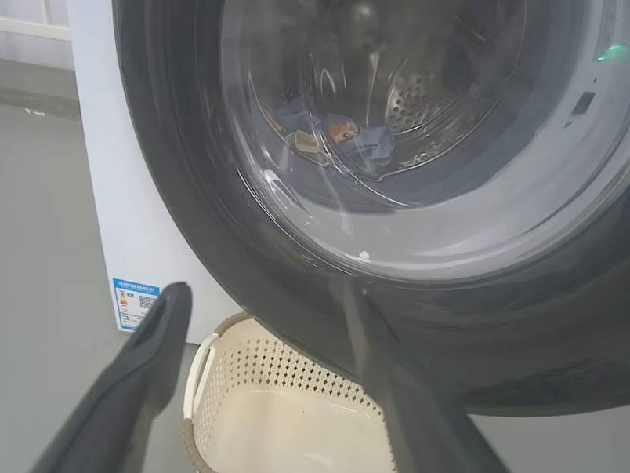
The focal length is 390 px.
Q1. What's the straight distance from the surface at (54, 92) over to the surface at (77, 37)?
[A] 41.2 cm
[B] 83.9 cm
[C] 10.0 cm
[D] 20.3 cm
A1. B

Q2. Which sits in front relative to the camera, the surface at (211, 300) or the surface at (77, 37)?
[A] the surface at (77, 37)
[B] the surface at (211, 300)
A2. A

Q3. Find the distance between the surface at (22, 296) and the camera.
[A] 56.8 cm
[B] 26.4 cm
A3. A

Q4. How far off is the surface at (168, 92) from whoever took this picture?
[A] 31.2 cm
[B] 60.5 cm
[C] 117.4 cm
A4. A

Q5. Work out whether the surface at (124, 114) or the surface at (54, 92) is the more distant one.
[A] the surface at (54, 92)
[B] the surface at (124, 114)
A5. A

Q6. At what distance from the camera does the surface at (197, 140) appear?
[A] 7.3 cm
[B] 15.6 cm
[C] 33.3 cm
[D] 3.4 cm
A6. C

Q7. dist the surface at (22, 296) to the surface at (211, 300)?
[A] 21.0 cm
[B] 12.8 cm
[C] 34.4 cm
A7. C

